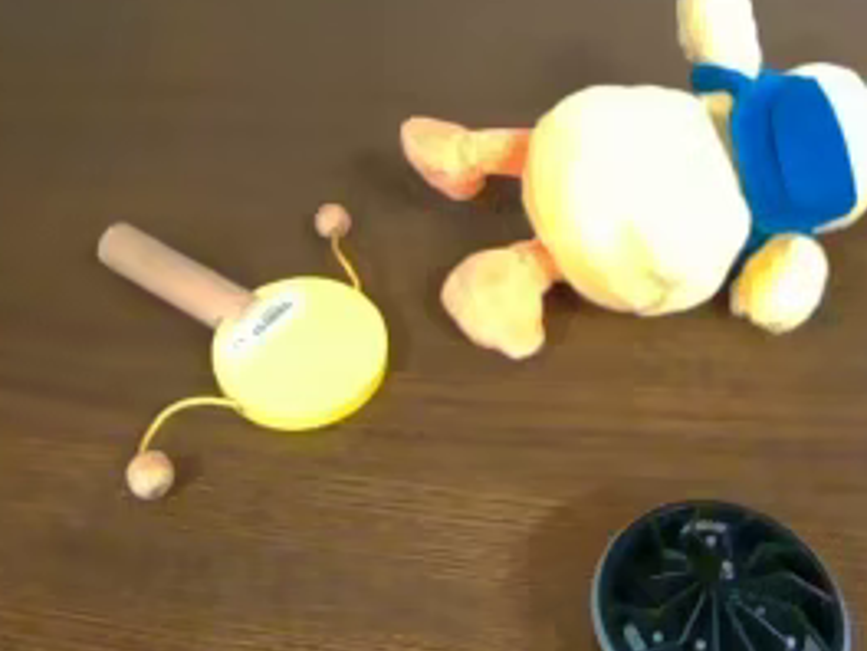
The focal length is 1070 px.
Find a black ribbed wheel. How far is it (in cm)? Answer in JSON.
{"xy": [720, 613], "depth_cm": 21.8}
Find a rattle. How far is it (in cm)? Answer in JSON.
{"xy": [303, 327], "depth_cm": 30.9}
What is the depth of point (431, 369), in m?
0.31
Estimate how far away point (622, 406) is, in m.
0.29
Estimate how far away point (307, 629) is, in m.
0.25
